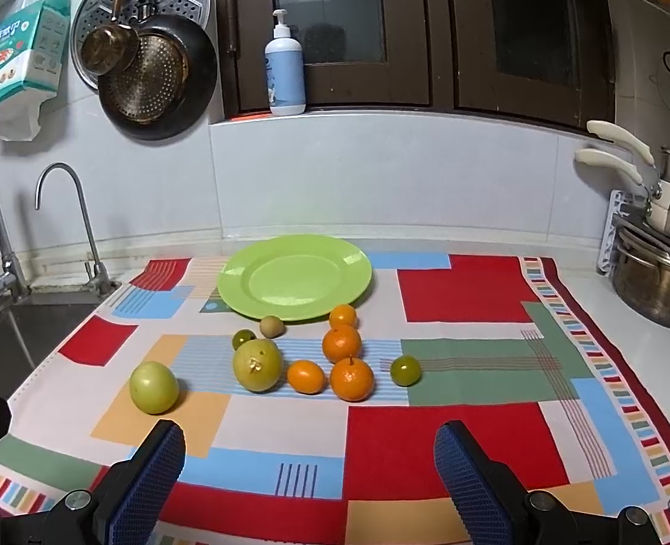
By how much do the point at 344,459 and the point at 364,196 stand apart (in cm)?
44.1

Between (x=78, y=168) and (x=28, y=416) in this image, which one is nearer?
(x=28, y=416)

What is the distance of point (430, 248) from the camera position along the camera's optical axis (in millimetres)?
620

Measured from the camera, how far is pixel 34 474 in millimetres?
218

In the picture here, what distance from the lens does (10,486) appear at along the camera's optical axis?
19.8 cm

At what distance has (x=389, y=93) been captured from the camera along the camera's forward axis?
0.600m

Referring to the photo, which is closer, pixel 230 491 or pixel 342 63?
pixel 230 491

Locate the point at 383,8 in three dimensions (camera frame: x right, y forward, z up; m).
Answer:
(0.093, 0.533, 0.469)

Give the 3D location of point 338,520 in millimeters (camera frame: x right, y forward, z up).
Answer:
(5, 216, -170)

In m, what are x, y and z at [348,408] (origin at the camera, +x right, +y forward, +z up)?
(0.013, 0.322, -0.123)

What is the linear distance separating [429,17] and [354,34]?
13.8 cm

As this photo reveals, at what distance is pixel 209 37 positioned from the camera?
508mm

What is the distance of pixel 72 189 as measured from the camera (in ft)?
2.021

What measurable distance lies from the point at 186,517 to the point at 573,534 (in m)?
0.256

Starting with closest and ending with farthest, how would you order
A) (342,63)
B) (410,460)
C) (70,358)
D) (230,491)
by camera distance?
(230,491), (410,460), (70,358), (342,63)

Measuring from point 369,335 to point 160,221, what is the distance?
458 mm

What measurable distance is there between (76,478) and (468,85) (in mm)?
775

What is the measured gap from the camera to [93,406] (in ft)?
1.018

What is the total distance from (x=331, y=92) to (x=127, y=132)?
36.6cm

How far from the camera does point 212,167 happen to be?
60.0 centimetres

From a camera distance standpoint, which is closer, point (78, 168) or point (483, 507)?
point (483, 507)

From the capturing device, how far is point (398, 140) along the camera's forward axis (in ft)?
1.867

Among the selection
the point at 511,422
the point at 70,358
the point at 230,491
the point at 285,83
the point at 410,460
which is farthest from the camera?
the point at 285,83
